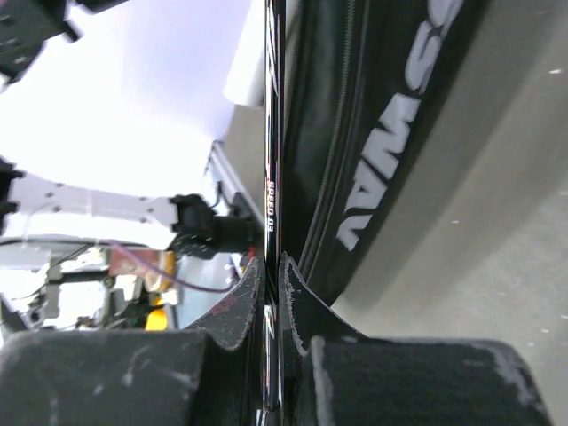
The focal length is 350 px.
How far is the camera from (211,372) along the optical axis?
0.032 m

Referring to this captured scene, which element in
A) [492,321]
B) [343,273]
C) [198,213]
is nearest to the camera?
[492,321]

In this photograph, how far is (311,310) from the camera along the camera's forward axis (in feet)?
0.293

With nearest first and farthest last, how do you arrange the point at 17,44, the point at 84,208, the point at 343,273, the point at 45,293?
the point at 17,44 < the point at 343,273 < the point at 84,208 < the point at 45,293

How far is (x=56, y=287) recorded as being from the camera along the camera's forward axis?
83.5 centimetres

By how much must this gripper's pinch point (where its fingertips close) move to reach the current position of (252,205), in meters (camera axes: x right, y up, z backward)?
(-0.052, 0.039, -0.474)

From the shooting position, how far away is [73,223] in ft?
1.390

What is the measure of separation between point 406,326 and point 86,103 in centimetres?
68.6

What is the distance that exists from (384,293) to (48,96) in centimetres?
67.8

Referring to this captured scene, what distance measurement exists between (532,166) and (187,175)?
0.732m

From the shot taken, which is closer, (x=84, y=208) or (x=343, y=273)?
(x=343, y=273)

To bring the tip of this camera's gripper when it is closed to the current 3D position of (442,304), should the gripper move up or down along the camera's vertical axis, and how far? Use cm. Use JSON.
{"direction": "down", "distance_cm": 5.6}

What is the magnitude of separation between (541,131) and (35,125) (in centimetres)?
78.2

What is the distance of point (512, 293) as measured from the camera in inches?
9.76

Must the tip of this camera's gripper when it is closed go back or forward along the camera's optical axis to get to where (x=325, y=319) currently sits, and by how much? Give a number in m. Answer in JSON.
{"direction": "back", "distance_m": 0.066}

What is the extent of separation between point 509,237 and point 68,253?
87.4cm

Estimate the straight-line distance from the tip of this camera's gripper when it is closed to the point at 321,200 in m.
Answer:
0.145

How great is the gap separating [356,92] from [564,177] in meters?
0.149

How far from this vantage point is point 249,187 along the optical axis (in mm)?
643

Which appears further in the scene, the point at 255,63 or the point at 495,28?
the point at 255,63

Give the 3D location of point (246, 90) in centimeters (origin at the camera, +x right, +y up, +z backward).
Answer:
(-6.2, 20.7, -57.6)

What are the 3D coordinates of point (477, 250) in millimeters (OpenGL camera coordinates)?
(153, -27, -273)

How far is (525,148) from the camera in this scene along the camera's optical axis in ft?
0.810

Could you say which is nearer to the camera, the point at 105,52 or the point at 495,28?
the point at 495,28

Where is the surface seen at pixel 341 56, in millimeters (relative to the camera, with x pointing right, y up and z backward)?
(39, 110, -238)

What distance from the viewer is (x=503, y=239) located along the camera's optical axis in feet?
0.839

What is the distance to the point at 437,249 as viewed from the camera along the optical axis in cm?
30.2
